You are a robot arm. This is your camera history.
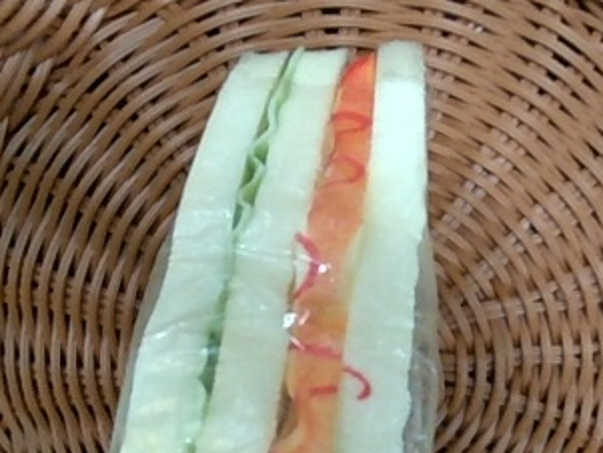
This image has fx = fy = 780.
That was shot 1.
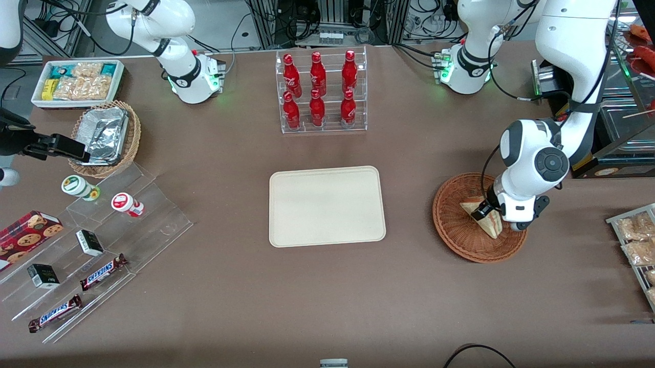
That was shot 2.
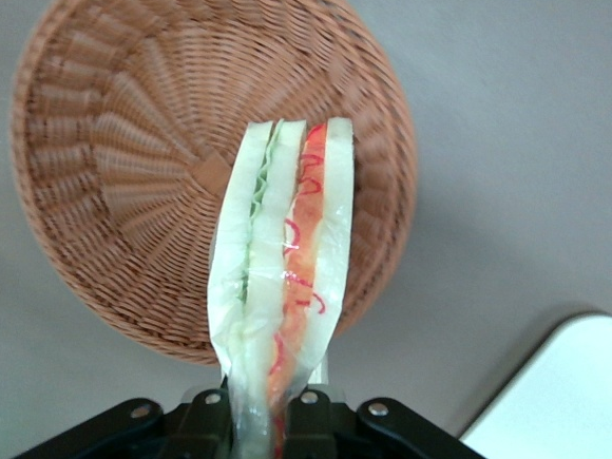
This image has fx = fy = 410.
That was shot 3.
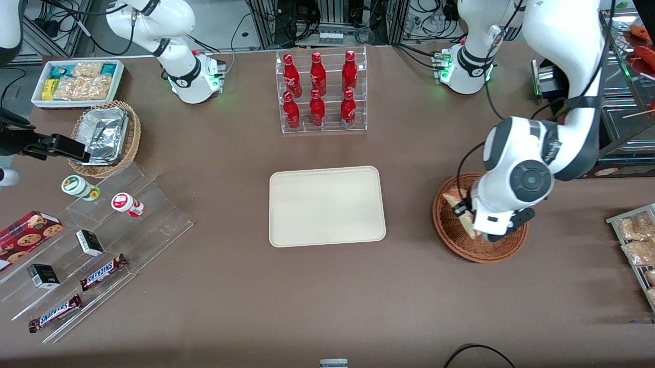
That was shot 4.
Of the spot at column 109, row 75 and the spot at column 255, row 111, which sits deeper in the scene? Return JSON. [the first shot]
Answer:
{"value": "spot at column 109, row 75"}
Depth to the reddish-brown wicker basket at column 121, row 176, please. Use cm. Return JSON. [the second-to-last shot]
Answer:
{"value_cm": 33.6}
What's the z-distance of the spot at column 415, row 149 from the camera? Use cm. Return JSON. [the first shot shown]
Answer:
{"value_cm": 16.0}
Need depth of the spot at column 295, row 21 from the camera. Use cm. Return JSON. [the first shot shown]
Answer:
{"value_cm": 20.4}
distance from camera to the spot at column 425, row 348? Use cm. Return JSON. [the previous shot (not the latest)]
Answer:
{"value_cm": 35.0}
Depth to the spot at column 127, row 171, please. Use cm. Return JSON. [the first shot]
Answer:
{"value_cm": 21.4}
